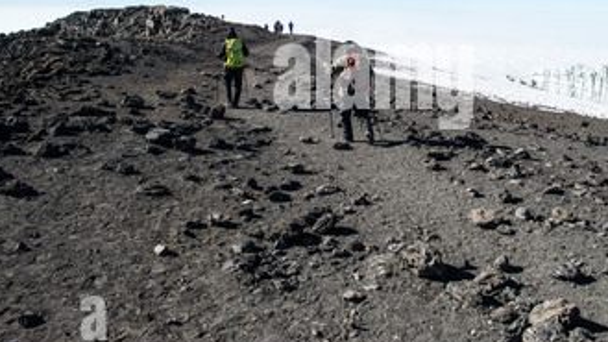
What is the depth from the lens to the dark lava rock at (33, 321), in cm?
444.1
